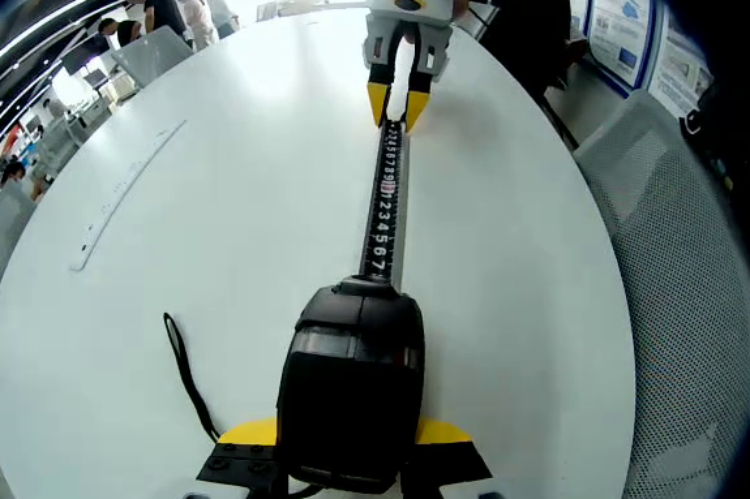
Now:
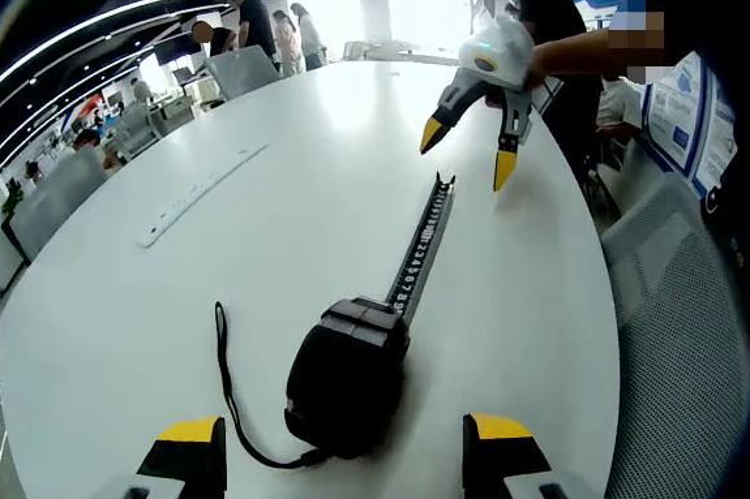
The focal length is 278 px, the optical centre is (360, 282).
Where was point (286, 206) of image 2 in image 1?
[218, 181]
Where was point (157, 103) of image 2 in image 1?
[74, 114]
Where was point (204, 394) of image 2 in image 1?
[182, 427]
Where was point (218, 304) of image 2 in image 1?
[167, 315]
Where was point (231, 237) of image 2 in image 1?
[164, 232]
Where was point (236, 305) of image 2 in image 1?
[188, 313]
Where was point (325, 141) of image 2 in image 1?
[250, 101]
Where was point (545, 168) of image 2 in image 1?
[495, 97]
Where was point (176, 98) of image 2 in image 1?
[93, 102]
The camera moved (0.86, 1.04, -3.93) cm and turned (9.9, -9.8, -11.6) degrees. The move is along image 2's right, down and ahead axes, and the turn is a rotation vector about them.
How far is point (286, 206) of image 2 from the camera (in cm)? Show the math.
In image 1: (218, 181)
Lens distortion: too large to triangulate
Depth by eye ~ 33.0 cm
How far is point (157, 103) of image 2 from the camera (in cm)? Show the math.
In image 1: (74, 114)
Lens distortion: too large to triangulate
Depth by eye ~ 240.1 cm
